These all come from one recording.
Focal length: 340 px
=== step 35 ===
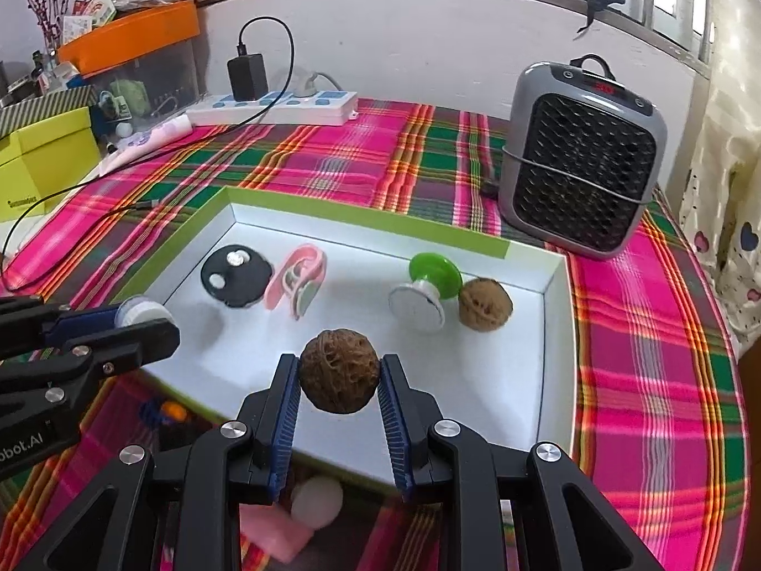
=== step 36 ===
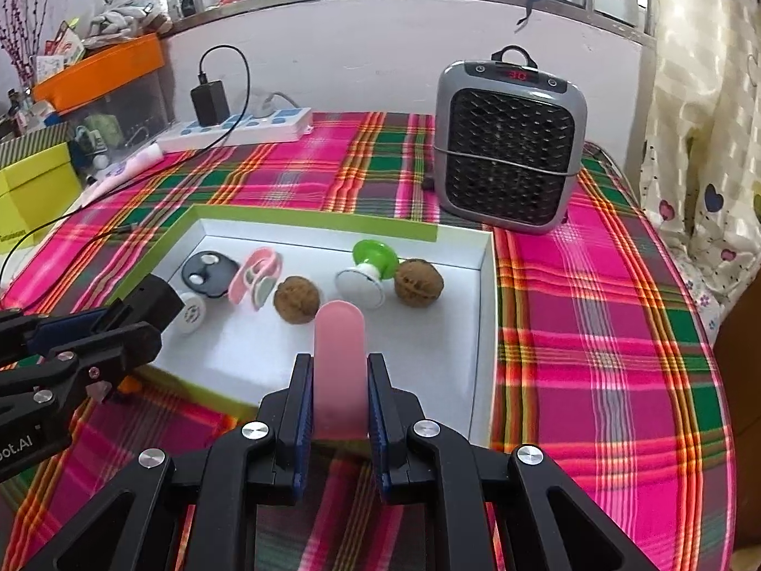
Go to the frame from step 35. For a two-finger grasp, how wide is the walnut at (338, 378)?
About 2.8 cm across.

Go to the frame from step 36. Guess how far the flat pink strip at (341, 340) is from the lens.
Roughly 11.2 cm.

